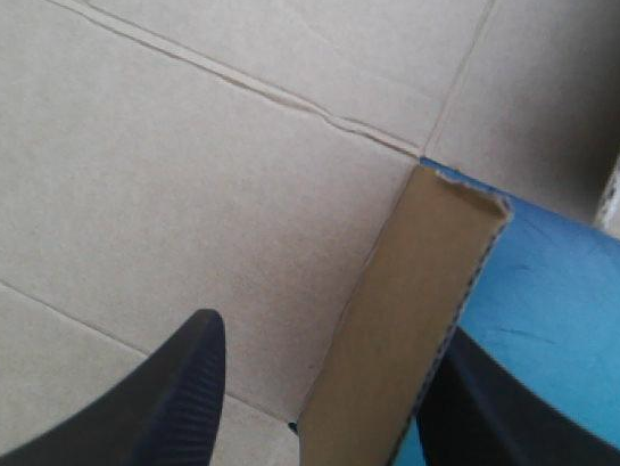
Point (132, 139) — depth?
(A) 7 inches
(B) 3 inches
(A)

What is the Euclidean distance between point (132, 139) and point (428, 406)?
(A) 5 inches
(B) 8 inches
(A)

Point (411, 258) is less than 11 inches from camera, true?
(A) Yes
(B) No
(A)

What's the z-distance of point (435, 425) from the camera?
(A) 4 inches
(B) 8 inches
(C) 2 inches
(A)

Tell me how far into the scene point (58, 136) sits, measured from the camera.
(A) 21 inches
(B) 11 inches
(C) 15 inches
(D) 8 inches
(D)

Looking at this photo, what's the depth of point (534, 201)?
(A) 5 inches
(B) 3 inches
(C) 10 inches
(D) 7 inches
(D)

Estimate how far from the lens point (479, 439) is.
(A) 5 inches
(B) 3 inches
(B)

